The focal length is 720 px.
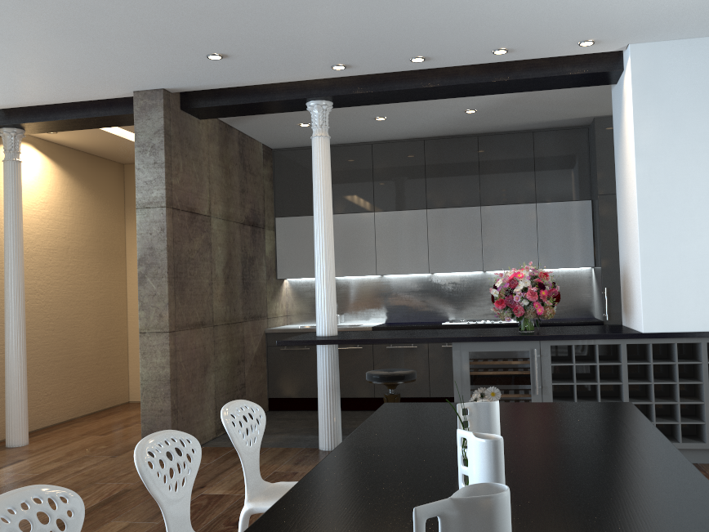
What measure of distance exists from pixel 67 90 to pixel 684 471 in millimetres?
5376

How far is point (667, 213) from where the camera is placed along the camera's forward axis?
5059 millimetres

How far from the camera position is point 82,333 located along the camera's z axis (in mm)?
8190

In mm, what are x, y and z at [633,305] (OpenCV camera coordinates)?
(2106, 296, 5430)

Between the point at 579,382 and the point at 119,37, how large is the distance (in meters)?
3.96

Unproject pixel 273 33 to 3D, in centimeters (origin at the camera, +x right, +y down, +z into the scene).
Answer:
(-53, -151, 472)

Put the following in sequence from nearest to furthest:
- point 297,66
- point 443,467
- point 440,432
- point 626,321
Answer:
point 443,467 → point 440,432 → point 297,66 → point 626,321

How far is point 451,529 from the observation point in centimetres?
141

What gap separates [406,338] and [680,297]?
1958mm

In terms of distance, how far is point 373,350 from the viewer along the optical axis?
7.78m

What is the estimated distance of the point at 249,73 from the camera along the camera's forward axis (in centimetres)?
556

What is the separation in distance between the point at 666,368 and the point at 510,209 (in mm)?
2975

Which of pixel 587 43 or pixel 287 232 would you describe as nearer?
pixel 587 43

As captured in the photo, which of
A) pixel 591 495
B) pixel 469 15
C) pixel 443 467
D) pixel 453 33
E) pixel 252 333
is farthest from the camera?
pixel 252 333

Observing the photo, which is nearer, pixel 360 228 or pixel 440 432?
pixel 440 432

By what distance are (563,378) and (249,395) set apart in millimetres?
3387

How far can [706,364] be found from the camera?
16.5 ft

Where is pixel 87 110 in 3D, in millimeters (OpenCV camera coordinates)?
(-2332, -1358, 6379)

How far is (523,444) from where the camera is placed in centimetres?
260

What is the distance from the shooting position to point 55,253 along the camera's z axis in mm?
7770

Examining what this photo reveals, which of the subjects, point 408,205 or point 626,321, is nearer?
point 626,321

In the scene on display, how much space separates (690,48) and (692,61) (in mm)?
94

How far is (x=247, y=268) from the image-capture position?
760 cm
